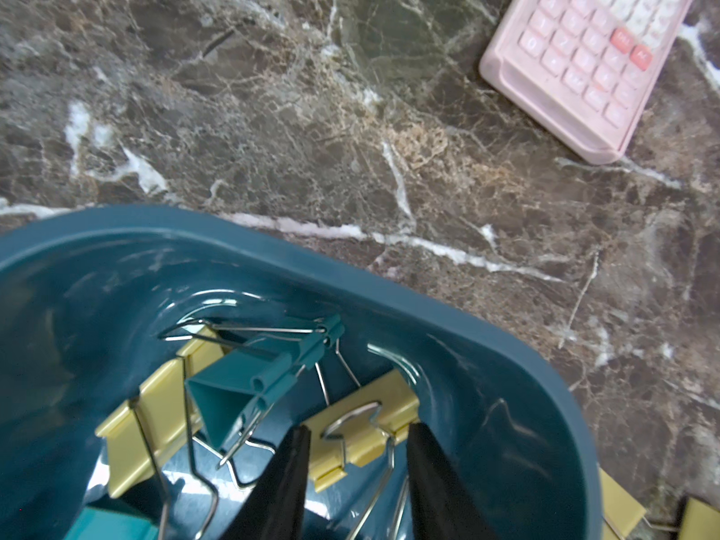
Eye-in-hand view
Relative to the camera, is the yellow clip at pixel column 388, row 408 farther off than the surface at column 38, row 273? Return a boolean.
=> true
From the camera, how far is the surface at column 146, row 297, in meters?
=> 0.105 m
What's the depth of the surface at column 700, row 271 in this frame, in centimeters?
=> 17.7 cm
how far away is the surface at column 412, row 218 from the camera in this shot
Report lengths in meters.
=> 0.142 m
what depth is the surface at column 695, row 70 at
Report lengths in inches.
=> 7.0 in
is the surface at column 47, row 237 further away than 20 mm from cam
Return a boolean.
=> true
